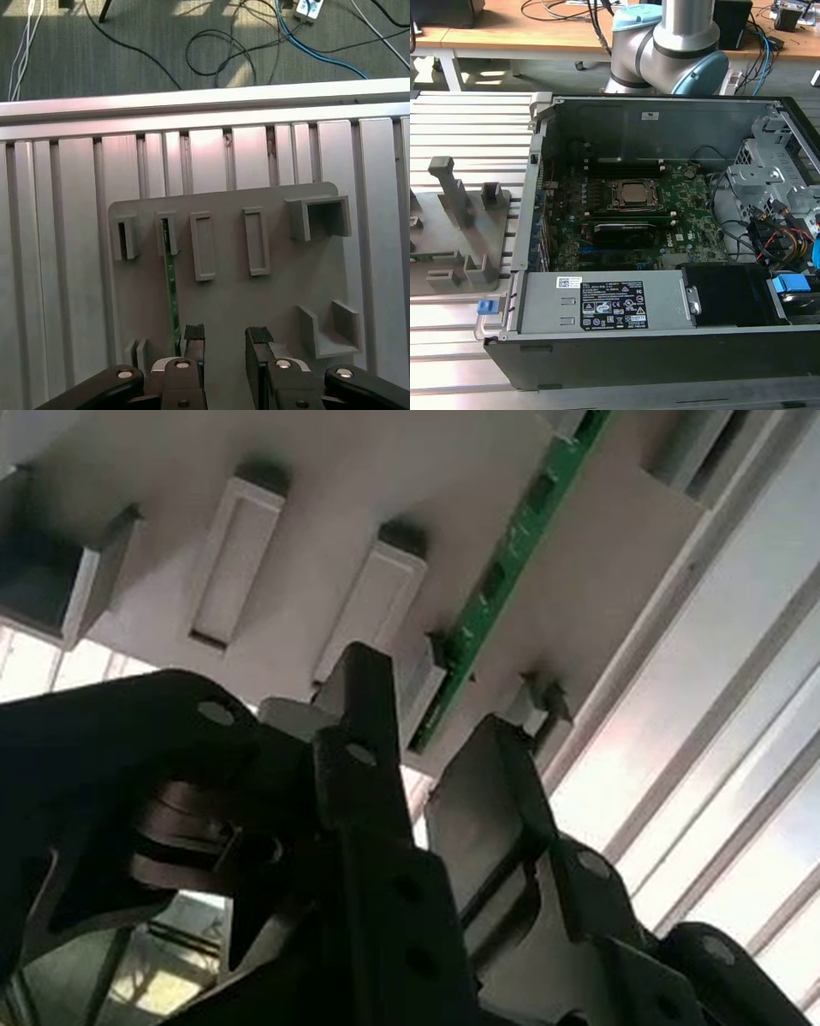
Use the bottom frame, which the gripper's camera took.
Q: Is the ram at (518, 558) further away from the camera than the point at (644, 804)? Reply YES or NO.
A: NO
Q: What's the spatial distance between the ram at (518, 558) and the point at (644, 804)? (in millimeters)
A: 122 millimeters
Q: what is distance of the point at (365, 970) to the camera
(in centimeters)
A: Roughly 7.9 centimeters from the viewpoint.
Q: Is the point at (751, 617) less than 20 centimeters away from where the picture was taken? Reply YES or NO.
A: NO
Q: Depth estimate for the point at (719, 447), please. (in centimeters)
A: 25.8 centimeters or so.
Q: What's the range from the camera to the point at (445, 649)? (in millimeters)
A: Depth: 297 millimeters.
